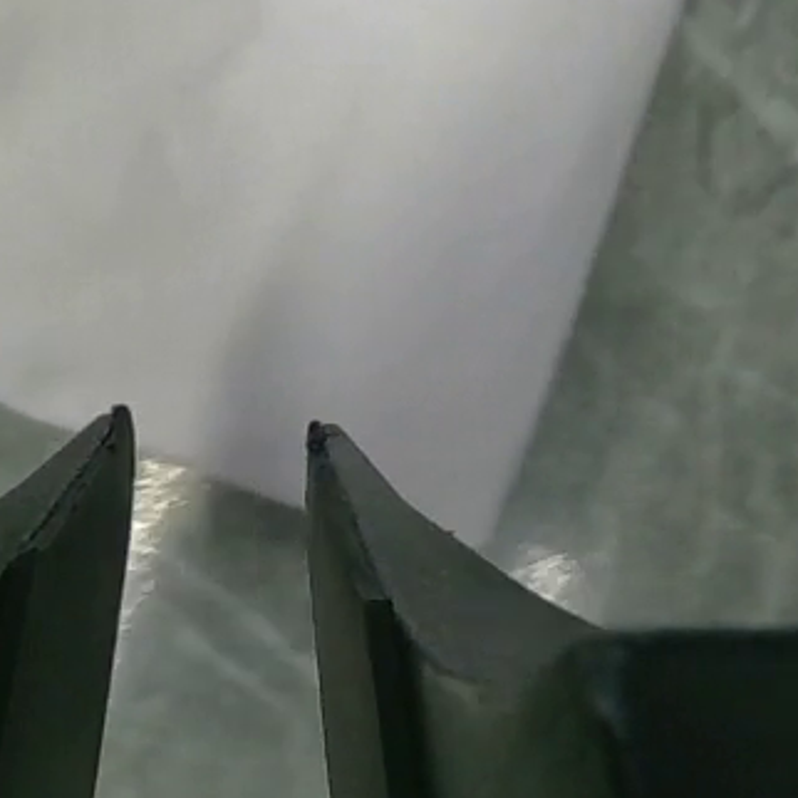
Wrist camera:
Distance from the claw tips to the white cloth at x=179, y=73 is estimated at 12.6 cm.
